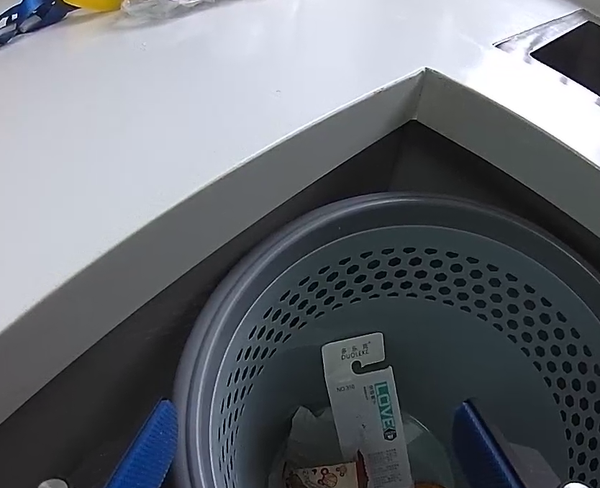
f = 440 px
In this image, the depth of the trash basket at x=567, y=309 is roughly 24.4 cm.
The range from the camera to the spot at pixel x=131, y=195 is 14.4 cm.
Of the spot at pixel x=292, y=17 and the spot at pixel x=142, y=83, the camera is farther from the spot at pixel x=292, y=17.
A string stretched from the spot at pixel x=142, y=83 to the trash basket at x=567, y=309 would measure 27.9 cm.
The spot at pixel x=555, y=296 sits 24.8 cm from the camera.
